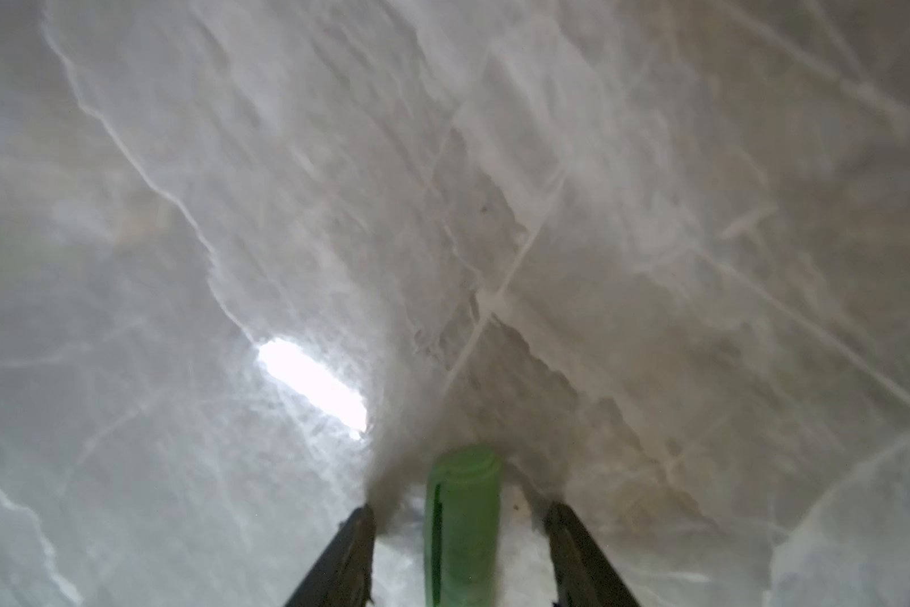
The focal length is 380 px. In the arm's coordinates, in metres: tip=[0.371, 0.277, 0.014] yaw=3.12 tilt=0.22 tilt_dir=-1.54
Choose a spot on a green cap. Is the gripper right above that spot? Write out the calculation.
Green cap: pixel (465, 563)
Where the gripper would land: (458, 530)
Error right in the picture ≈ 0.001 m
Error up in the picture ≈ -0.003 m
Picture right, in the arm's axes = (cos(yaw), sin(yaw)) = (cos(3.12), sin(3.12)) = (-1.000, 0.022)
Picture up, in the arm's axes = (-sin(yaw), cos(yaw)) = (-0.022, -1.000)
Move = error right * picture right + error up * picture up = 0.001 * (-1.000, 0.022) + (-0.003) * (-0.022, -1.000) = (-0.001, 0.003) m
Goal = tip + move = (0.371, 0.277) + (-0.001, 0.003) = (0.370, 0.280) m
Length of the move = sqrt((-0.001)^2 + 0.003^2) = 0.003 m
Lined up (within 0.02 m)? 0.003 < 0.02, so yes
